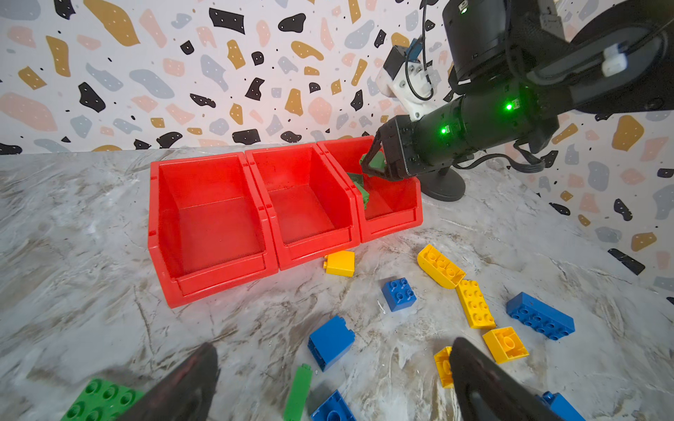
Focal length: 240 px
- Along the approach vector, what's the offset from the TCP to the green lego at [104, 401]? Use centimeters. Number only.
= 5.8
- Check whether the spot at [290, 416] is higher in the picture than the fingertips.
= no
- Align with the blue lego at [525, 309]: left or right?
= right
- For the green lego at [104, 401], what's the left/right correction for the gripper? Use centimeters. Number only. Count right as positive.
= -19.6
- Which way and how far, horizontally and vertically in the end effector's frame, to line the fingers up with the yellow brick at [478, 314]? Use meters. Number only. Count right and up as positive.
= 0.196, -0.154
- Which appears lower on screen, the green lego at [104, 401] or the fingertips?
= the green lego at [104, 401]
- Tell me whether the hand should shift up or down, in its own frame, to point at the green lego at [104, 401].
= down
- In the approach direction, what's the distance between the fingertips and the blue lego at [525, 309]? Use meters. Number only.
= 0.164
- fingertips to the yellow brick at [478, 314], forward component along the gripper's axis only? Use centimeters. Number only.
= 16.4
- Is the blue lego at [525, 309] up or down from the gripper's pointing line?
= down
